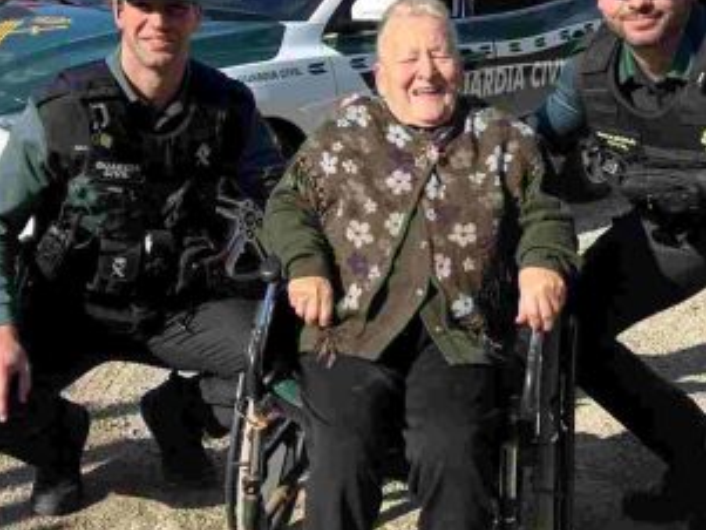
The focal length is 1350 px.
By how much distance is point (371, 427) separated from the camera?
110 inches

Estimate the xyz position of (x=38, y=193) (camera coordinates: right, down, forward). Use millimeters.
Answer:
(-773, -176, 3340)

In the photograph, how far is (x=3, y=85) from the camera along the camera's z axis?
16.8 feet

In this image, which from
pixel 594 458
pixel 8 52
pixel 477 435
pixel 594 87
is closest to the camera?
pixel 477 435

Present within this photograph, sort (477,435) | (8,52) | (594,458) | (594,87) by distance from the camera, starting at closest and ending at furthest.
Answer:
1. (477,435)
2. (594,87)
3. (594,458)
4. (8,52)

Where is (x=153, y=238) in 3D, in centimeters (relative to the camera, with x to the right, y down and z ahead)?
(-50, -7, 342)

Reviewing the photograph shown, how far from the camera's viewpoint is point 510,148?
9.67 feet

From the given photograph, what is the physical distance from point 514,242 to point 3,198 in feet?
4.13

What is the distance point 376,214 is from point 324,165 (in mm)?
164

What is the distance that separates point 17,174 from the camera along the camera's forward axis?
3.33 metres

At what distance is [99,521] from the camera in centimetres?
365

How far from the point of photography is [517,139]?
297 cm

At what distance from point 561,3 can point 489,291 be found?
176 inches

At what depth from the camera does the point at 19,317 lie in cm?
335

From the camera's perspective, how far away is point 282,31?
5.74 meters

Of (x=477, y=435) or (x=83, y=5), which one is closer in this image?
(x=477, y=435)

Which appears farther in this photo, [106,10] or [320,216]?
[106,10]

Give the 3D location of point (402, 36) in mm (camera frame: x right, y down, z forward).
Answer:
(106, -493, 2926)

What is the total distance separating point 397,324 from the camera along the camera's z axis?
9.34ft

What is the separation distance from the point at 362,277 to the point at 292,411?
0.34 meters

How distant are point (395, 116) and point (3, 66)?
273 centimetres

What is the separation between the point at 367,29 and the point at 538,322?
3.37 m
